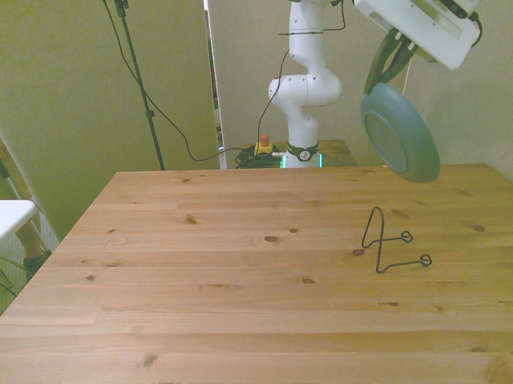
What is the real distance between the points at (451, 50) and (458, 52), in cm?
1.1
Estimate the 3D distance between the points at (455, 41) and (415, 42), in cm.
6.2
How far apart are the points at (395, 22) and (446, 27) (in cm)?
8.4
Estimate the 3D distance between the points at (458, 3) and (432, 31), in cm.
5.4
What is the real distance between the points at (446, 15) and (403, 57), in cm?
8.6
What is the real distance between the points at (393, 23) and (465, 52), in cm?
12.7
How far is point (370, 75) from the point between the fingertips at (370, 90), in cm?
2.5
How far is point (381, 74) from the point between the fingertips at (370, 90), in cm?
2.8
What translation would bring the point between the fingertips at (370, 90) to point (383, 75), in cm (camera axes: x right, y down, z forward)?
1.8, -2.2, -0.7
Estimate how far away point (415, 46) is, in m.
0.494
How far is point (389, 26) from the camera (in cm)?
50.6
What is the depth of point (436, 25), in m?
0.483
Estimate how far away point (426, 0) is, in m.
0.477
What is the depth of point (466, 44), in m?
0.494
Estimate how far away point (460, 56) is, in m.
0.497
